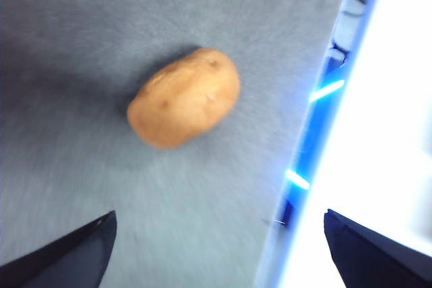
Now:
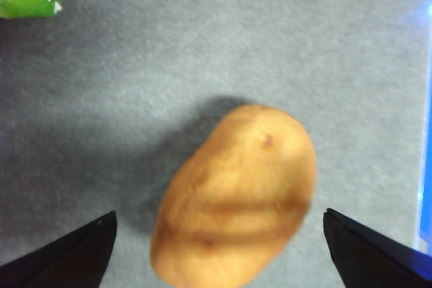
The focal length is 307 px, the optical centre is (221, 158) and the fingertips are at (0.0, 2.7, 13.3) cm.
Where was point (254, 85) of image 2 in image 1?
[218, 45]
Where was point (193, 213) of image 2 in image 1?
[162, 84]
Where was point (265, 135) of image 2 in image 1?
[213, 60]
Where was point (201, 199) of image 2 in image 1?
[169, 78]
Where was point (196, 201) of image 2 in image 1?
[165, 79]
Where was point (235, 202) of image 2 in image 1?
[187, 84]
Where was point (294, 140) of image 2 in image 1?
[228, 68]
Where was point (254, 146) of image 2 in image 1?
[206, 62]
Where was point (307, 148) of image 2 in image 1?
[235, 75]
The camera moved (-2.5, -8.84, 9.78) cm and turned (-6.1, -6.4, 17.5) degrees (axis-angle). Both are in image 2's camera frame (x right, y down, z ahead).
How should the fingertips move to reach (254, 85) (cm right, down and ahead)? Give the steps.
Match in image 1: (218, 45)
Lens distortion: small
Corrected for the turn = (218, 45) rotated by (6.1, 6.4, -17.5) degrees = (212, 8)
Disparity in y = 8 - 85 = -77 px
Pixels from centre = 8 - 158 = -150 px
Depth = (focal length * move down - pixels from centre * move ahead) / disparity = (307 * (-8.84) - (-150) * 9.78) / (-77) = (-2713.88 - (-1467)) / (-77) = -1246.88 / (-77) = 16.2 cm
Right of the camera = (x - centre x) * depth / focal length = (254 - 221) * 16.2 / 307 = 1.7 cm
Down from the camera = (y - centre y) * depth / focal length = (85 - 158) * 16.2 / 307 = -3.9 cm
Offset = (right, down, depth) - fingertips = (1.7, -3.9, 16.2) - (0.0, 2.7, 13.3) = (1.7, -6.6, 2.9) cm
Between the fingers? no
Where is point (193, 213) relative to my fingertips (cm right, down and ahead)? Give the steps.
Match in image 1: (162, 84)
Lens distortion: small
Corrected for the turn = (162, 84) rotated by (6.1, 6.4, -17.5) degrees = (171, 67)
Disparity in y = 67 - 213 = -146 px
Pixels from centre = 67 - 158 = -91 px
Depth = (focal length * move down - pixels from centre * move ahead) / disparity = (307 * (-8.84) - (-91) * 9.78) / (-146) = (-2713.88 - (-889.98)) / (-146) = -1823.9 / (-146) = 12.5 cm
Right of the camera = (x - centre x) * depth / focal length = (193 - 221) * 12.5 / 307 = -1.1 cm
Down from the camera = (y - centre y) * depth / focal length = (213 - 158) * 12.5 / 307 = 2.2 cm
Offset = (right, down, depth) - fingertips = (-1.1, 2.2, 12.5) - (0.0, 2.7, 13.3) = (-1.1, -0.5, -0.8) cm
Between the fingers? yes
